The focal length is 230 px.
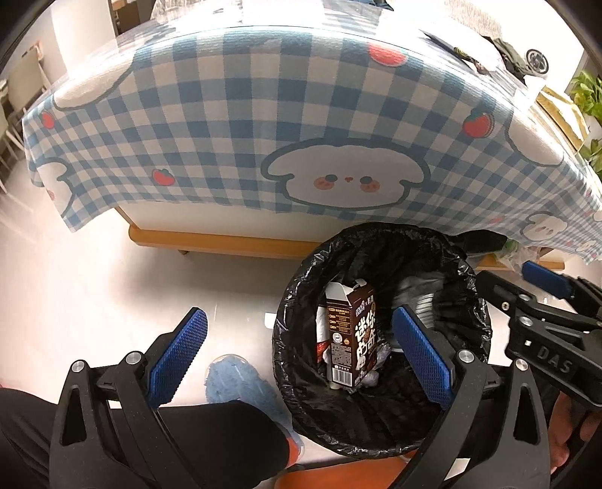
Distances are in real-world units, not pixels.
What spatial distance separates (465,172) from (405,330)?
14.2cm

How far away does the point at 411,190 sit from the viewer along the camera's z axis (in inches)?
6.98

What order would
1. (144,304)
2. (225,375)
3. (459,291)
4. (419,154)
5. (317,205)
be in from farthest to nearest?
(144,304) > (225,375) > (459,291) > (317,205) > (419,154)

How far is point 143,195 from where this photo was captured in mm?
201

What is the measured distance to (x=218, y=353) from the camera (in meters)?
0.432

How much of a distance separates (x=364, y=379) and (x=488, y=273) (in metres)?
0.342

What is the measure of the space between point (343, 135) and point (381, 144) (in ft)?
0.089

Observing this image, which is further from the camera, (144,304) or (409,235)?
(144,304)

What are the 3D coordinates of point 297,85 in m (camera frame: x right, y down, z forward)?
(-0.001, -0.087, 0.103)

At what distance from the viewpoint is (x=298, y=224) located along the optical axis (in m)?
0.292

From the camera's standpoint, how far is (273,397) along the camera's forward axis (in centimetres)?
37.8

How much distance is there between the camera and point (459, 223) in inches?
8.67

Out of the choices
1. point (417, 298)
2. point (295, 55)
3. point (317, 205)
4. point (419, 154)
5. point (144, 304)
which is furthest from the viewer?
point (144, 304)

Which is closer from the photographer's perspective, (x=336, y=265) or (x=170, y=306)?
(x=336, y=265)

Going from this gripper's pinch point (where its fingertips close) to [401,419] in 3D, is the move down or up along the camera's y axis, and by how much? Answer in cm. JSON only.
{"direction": "down", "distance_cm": 19.6}

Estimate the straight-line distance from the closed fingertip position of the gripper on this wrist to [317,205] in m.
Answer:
0.109

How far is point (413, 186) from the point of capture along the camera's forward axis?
17.3 centimetres

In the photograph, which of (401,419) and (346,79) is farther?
(401,419)

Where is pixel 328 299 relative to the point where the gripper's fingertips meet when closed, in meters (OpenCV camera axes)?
(0.043, 0.041, 0.196)

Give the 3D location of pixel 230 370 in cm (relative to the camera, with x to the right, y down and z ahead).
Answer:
(-13.0, 23.5, 38.5)

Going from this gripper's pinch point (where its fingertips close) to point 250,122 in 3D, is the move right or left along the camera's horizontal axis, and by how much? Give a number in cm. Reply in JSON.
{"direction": "left", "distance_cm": 3.0}

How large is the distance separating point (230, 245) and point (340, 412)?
0.292m

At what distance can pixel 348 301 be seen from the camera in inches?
12.33

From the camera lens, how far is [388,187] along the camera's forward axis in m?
0.178

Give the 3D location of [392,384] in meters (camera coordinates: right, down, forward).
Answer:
(0.161, 0.237, 0.324)

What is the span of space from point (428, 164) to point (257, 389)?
434 mm

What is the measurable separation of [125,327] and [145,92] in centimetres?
55.2
